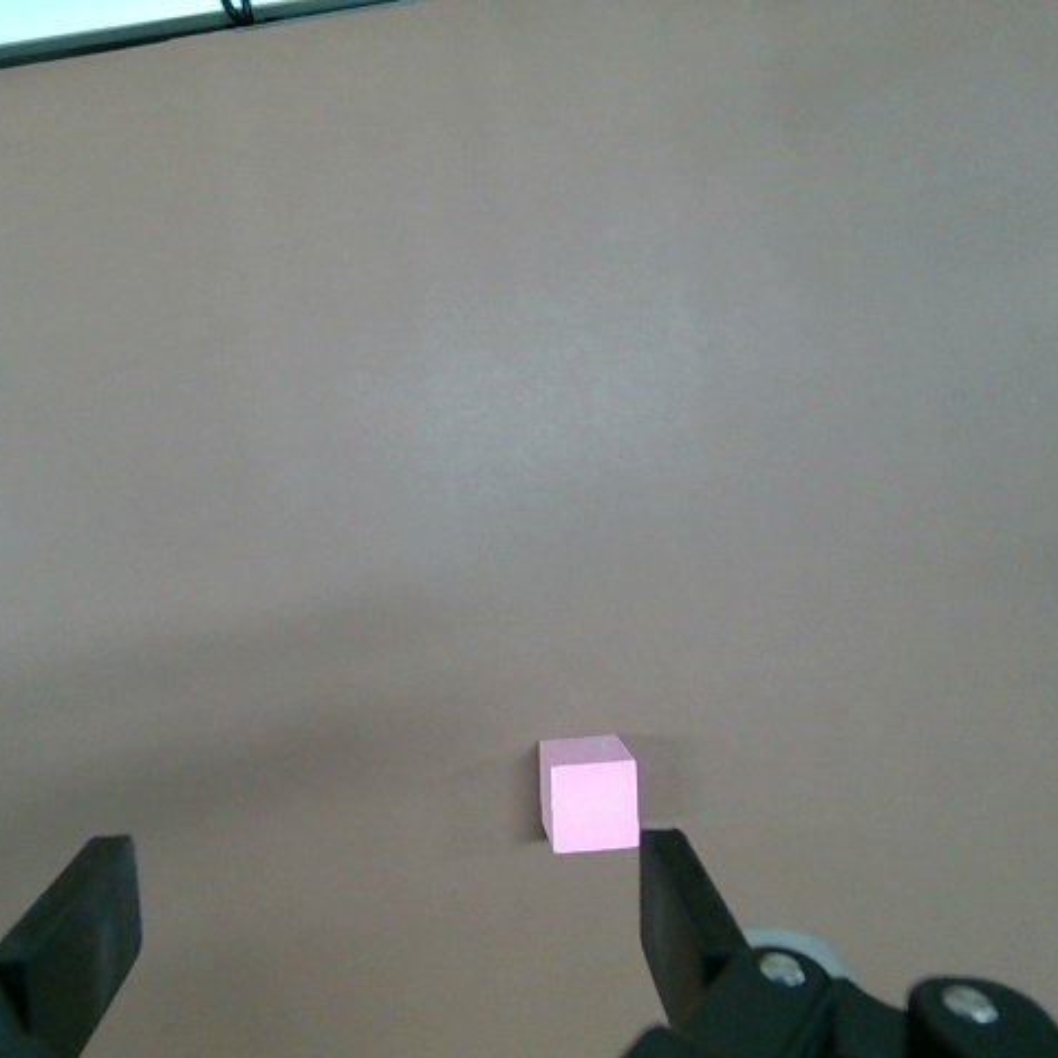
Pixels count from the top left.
The pink cube: how wide?
(1) 6.6 cm (2) 11.7 cm
Answer:
(1) 6.6 cm
camera to the pink cube distance pls
(1) 104.9 cm (2) 58.3 cm
Answer:
(2) 58.3 cm
